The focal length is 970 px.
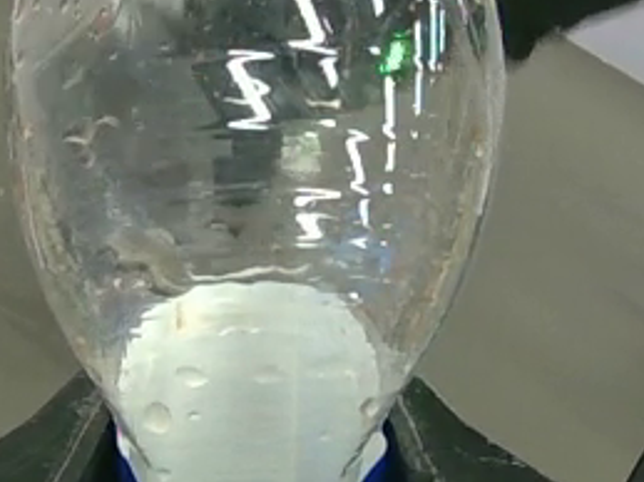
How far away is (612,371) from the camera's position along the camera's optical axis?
596 mm

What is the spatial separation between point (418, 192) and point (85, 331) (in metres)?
0.034

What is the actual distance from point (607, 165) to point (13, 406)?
469mm

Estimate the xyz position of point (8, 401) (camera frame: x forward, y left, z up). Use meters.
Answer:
(0.469, 0.155, -0.079)

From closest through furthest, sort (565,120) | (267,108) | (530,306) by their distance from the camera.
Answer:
(267,108), (530,306), (565,120)

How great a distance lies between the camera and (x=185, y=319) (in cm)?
8.9

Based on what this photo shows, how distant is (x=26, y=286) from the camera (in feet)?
1.695

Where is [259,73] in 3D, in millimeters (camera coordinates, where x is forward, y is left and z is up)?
(87, 6, 15)

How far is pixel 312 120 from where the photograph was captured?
88 millimetres

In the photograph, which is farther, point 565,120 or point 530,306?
point 565,120

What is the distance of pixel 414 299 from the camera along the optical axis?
0.096m

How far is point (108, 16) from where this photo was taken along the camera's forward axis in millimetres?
87

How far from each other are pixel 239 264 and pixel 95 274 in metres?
0.014

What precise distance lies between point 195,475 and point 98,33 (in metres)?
0.042

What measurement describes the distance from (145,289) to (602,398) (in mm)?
531

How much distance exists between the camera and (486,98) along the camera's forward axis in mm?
99

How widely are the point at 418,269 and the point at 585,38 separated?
0.793 metres

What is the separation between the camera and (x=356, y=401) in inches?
3.68

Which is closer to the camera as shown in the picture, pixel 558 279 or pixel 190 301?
pixel 190 301

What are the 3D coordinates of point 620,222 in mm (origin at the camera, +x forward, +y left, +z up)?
(695, -207, 13)

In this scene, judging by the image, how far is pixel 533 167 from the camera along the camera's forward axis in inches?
27.87

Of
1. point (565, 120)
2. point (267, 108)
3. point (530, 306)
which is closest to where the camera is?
point (267, 108)

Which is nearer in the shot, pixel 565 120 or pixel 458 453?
pixel 458 453
